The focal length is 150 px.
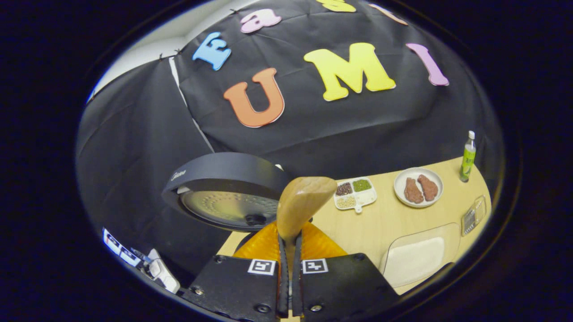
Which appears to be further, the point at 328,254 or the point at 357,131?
the point at 357,131

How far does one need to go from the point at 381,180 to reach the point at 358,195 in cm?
14.1

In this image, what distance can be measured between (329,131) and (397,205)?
0.476 meters

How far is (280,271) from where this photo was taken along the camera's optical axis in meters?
0.061

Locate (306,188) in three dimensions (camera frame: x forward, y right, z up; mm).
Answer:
(87, 12, -17)

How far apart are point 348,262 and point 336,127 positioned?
25.95 inches

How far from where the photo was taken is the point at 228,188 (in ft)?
0.423

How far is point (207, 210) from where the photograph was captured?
9.38 inches

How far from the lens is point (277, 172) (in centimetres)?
15.8

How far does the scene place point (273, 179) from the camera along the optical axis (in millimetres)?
147

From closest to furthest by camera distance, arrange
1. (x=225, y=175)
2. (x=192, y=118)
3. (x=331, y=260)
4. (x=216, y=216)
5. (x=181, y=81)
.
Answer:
(x=331, y=260) → (x=225, y=175) → (x=216, y=216) → (x=181, y=81) → (x=192, y=118)

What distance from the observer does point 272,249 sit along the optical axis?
0.281 ft

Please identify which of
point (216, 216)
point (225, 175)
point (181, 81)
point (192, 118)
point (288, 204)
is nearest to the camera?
point (288, 204)

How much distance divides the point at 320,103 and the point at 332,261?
0.665m

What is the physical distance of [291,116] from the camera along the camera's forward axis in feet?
2.083

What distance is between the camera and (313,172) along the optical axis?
0.771 metres

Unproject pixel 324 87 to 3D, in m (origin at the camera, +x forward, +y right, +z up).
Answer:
(0.555, 0.171, 0.392)

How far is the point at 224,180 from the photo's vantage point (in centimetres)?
12.1

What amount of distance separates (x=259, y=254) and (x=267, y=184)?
0.074 meters

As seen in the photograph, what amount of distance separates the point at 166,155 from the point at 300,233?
957mm

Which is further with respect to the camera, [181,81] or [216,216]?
[181,81]

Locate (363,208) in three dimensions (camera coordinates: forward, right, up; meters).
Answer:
(0.446, 0.279, -0.182)

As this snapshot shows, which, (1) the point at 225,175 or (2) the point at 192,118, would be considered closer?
(1) the point at 225,175
